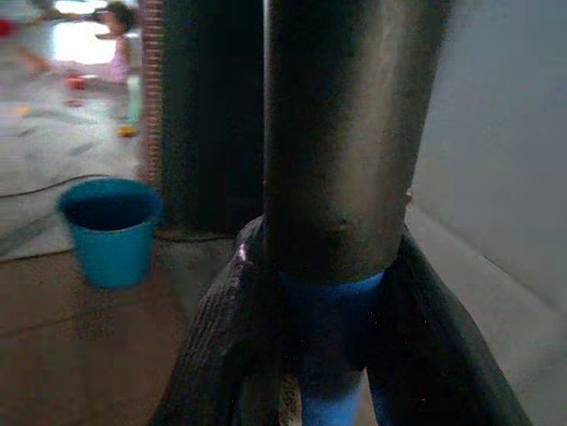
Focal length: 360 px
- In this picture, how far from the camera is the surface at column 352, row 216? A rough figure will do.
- around 6cm
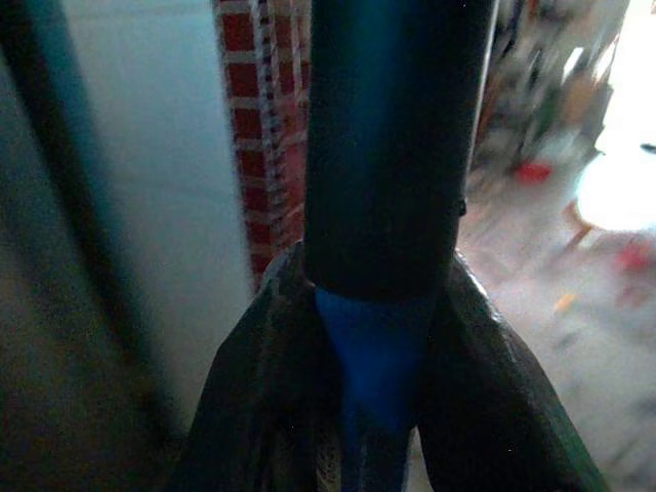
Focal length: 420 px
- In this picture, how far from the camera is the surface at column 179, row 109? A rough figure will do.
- around 56cm
